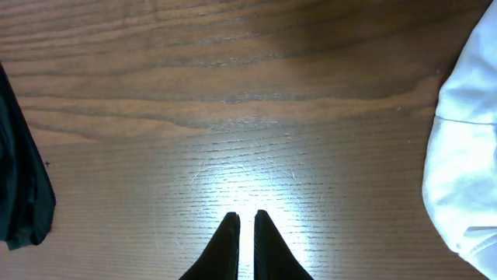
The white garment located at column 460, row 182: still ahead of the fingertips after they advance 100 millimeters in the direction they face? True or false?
False

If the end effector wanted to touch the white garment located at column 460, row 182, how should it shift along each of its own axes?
137 millimeters to the right; 21 millimeters down; 63 millimeters forward

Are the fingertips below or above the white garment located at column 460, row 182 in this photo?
Below

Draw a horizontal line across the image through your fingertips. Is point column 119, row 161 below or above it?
Above

